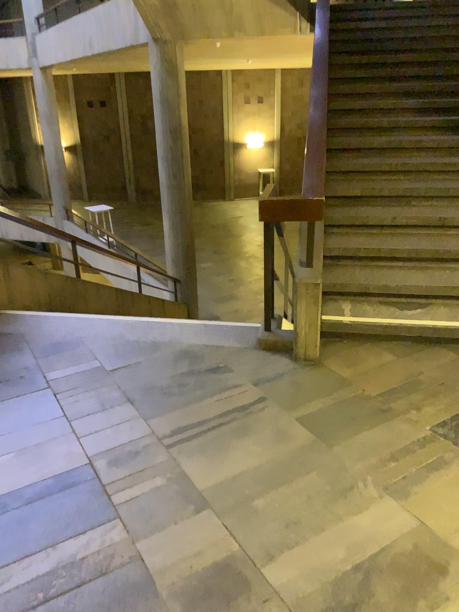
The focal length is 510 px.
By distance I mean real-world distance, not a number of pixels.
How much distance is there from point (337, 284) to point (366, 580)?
207cm

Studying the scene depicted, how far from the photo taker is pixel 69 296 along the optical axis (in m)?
4.16

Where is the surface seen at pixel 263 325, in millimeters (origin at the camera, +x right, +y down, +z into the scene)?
(211, 158, 3100)

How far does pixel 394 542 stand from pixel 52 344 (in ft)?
7.32

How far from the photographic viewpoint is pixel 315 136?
3021 mm

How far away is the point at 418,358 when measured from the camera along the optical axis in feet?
9.37

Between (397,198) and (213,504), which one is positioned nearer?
(213,504)

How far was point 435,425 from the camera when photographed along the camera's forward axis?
228 centimetres

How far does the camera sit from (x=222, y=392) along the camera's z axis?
2592 millimetres

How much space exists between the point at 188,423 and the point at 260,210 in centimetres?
114

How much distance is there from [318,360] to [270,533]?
1239 mm

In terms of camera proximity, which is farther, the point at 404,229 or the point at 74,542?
the point at 404,229

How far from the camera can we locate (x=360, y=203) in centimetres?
395

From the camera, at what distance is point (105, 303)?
13.5 ft

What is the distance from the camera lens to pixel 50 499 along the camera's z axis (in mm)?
1922

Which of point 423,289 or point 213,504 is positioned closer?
point 213,504

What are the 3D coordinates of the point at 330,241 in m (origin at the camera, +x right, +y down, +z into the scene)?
(0.75, -0.43, 3.72)

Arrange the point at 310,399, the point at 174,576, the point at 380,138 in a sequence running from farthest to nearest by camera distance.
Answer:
the point at 380,138
the point at 310,399
the point at 174,576

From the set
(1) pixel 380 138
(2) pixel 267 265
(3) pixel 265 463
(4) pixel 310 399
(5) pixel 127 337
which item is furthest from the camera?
(1) pixel 380 138

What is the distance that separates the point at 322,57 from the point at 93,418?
10.3 feet

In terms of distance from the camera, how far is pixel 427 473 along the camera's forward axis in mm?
2002

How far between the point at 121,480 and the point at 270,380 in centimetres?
98

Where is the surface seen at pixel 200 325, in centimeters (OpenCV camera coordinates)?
(-18, 17, 334)
